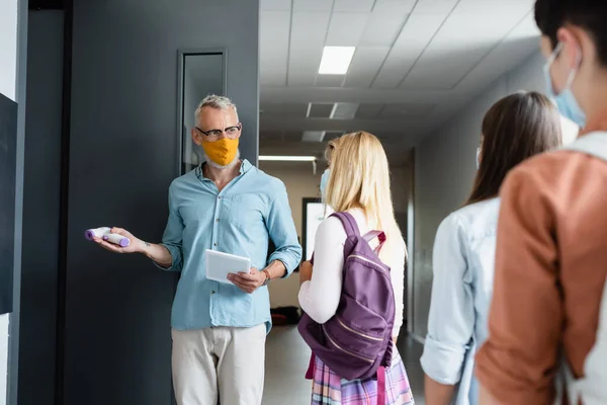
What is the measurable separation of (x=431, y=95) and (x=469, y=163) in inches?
33.2

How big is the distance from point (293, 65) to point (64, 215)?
2.82 m

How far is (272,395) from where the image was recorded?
4465 mm

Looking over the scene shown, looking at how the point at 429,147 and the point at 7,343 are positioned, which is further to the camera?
the point at 429,147

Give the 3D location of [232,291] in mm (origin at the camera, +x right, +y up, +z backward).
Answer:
(-281, -348, -2252)

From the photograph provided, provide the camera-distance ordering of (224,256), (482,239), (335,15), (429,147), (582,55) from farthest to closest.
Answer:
(429,147) → (335,15) → (224,256) → (482,239) → (582,55)

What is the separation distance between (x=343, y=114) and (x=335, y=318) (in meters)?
5.45

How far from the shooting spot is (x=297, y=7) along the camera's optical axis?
3.82 meters

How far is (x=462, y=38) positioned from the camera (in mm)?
4387

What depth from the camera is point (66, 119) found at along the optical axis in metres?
2.80

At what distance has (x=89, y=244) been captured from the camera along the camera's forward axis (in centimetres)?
272

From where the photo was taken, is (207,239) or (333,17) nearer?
(207,239)

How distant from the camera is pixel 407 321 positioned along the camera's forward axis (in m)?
9.58

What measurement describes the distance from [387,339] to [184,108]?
156 cm

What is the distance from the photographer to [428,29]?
4219 mm

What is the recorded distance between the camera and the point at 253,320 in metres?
2.24

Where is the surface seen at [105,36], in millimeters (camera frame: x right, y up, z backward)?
(-958, 801, -2771)

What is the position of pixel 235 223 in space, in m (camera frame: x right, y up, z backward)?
(-0.28, -0.08, -2.31)

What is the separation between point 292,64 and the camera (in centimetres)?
503

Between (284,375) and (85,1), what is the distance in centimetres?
370

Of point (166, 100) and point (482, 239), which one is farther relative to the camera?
point (166, 100)

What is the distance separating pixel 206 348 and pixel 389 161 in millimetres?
8928

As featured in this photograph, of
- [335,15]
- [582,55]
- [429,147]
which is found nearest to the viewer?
[582,55]
